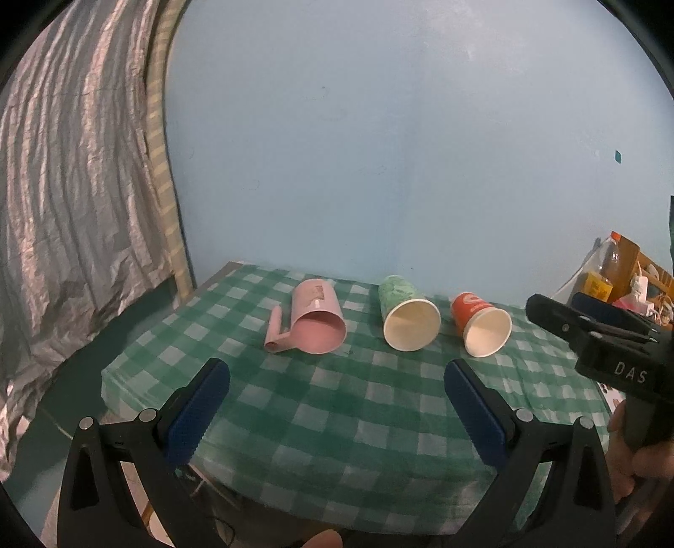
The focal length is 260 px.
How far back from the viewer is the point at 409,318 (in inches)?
15.49

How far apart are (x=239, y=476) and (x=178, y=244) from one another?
49.6 cm

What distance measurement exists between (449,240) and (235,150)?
0.478 meters

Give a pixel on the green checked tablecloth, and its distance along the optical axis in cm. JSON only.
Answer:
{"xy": [337, 413], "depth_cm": 26.4}

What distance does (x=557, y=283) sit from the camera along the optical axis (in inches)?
18.52

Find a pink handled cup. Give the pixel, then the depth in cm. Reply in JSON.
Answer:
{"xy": [316, 323], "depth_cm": 36.1}

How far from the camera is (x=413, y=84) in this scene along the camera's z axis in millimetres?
352

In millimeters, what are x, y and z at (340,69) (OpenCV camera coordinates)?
(10, -397, 358)

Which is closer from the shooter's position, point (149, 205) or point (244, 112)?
point (244, 112)

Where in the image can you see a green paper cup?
(407, 311)

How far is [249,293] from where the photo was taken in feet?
1.492

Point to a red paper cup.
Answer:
(482, 323)

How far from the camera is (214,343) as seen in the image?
33.4 cm

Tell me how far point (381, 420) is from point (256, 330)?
0.221 metres

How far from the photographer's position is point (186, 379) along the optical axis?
0.267 metres

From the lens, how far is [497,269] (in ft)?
1.606

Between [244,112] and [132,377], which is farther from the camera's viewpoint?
[244,112]

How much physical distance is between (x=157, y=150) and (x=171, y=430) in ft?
1.945

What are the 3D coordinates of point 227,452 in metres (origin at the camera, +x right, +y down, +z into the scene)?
(-0.106, 0.166, 0.198)

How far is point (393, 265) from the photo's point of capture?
20.63 inches

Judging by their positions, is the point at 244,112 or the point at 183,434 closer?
the point at 183,434
